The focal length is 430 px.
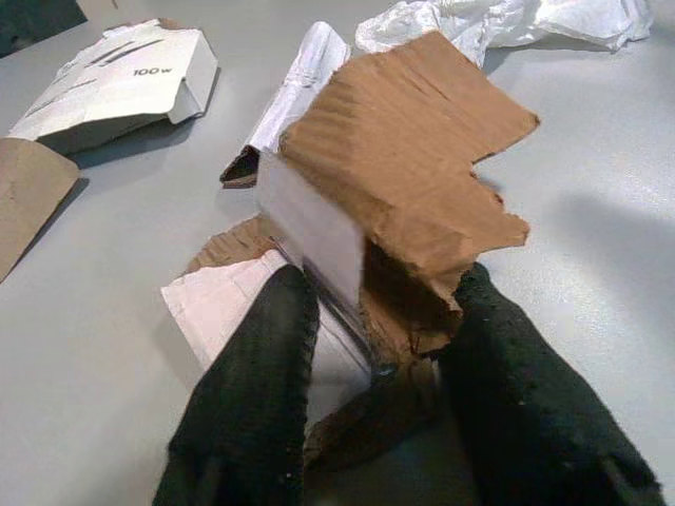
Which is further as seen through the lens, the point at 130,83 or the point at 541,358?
the point at 130,83

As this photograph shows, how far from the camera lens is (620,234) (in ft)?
0.37

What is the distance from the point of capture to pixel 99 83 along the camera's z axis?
0.772 feet

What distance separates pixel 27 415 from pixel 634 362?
0.15 metres

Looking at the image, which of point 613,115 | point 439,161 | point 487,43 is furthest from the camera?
point 487,43

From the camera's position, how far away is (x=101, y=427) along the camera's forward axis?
11.1 centimetres

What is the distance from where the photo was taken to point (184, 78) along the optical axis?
0.23m

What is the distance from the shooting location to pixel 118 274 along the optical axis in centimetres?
15.8

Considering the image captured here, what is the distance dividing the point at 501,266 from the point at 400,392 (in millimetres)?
52

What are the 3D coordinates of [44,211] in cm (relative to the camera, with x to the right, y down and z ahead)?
(-13.4, -1.8, 19.5)

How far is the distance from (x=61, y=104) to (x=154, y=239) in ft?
0.40

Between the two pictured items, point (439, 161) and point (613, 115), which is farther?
point (613, 115)

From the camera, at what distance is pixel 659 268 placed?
0.10 metres

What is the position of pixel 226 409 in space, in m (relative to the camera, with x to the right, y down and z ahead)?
(-0.016, 0.022, 0.060)

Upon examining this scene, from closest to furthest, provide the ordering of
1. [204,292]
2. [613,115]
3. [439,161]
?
1. [439,161]
2. [204,292]
3. [613,115]

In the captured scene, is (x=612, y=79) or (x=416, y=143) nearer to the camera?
(x=416, y=143)

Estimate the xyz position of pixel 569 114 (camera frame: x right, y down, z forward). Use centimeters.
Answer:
(8.3, -5.0, 15.5)

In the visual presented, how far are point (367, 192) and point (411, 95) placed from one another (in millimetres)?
41

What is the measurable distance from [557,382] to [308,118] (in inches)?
2.94

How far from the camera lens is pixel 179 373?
117 mm

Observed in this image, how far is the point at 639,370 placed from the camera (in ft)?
0.29

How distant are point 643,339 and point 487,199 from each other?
4.9cm

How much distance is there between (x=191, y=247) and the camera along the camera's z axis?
0.16 metres
